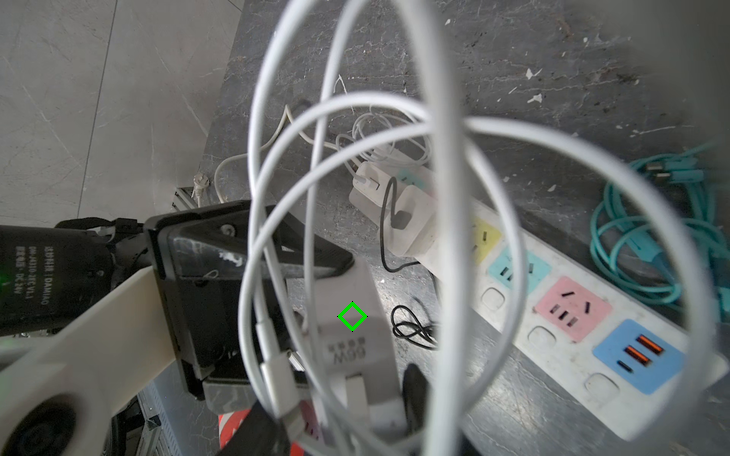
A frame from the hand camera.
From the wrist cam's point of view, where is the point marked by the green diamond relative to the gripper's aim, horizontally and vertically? 0.002 m right; 0.021 m up
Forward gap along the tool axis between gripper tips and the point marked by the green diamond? about 0.005 m
